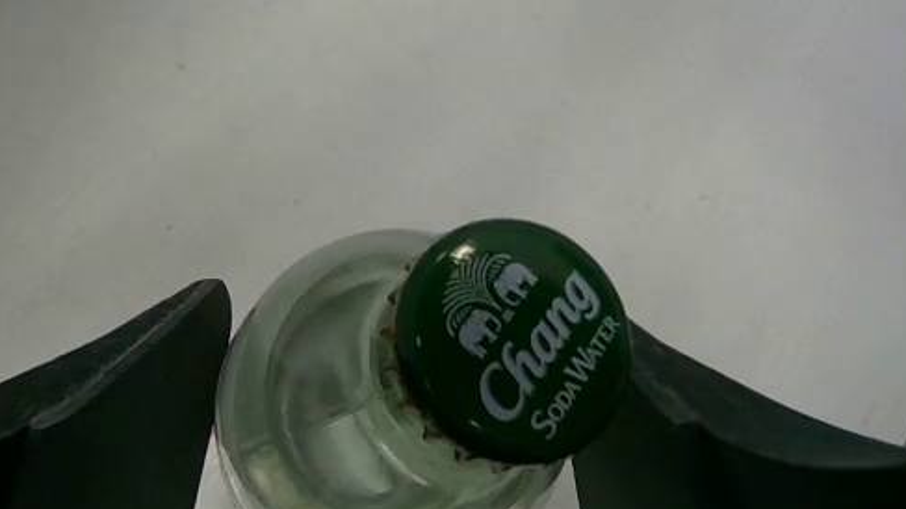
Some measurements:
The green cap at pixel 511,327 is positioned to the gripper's right.
